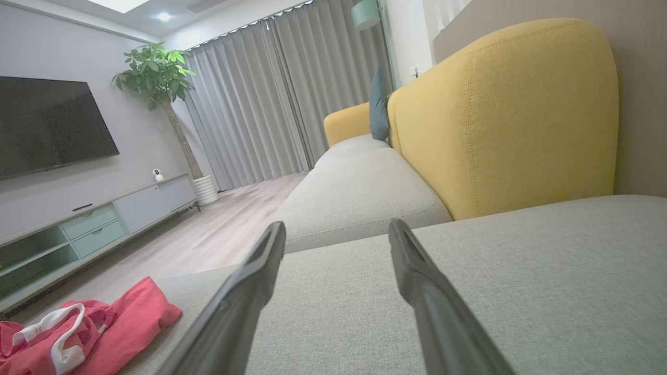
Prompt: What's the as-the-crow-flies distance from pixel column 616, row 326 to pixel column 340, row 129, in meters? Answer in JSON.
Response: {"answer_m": 2.809}

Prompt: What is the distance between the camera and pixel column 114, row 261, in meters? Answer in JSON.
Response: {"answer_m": 2.112}

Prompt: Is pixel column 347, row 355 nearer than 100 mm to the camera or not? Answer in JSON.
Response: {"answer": false}

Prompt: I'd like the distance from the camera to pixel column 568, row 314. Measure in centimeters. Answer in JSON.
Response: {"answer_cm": 21.8}

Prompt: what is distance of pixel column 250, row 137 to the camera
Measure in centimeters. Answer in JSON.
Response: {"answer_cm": 381.0}

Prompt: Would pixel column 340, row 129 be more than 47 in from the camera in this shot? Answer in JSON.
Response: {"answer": true}

